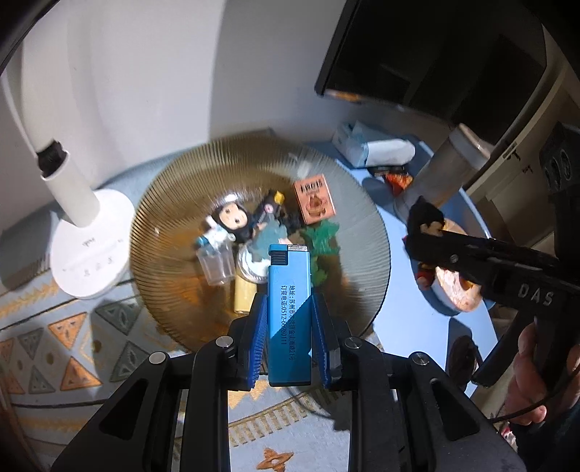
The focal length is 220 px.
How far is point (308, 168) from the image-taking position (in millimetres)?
299

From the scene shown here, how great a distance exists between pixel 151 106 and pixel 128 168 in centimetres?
10.8

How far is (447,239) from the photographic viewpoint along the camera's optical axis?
0.11 m

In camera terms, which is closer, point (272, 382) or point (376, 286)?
point (272, 382)

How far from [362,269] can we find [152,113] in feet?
1.09

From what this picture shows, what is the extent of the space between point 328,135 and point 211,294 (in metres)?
0.36

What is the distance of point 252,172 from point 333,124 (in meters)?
0.20

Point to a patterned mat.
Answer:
(54,327)

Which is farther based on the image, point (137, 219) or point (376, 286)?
point (376, 286)

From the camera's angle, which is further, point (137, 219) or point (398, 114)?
point (398, 114)

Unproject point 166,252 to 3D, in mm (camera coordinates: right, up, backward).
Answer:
(-133, -12, -221)

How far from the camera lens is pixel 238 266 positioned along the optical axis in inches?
9.04

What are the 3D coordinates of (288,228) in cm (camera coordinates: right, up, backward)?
(0.0, 1.7, -27.6)

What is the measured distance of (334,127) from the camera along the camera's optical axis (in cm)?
39.1

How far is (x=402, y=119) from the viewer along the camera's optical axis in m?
0.42

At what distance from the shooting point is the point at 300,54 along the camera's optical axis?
226 mm

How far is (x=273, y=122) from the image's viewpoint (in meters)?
0.33

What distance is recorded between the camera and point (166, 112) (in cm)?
22.5
